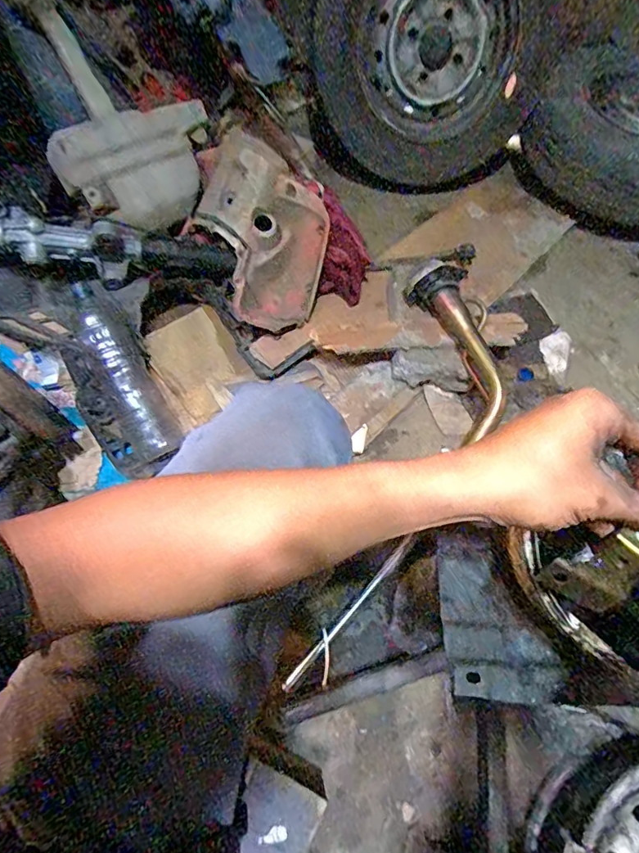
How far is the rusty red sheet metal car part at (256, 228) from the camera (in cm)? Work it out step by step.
Edges: (223, 136), (309, 319)
Real span ~ 39.7 cm
Apparent span = sqrt((309 - 223)**2 + (319 - 136)**2) = 202 px
Focal length ~ 470 px
Depth = focal length * real span / apparent span = 470 * 39.7 / 202 = 92.4 cm
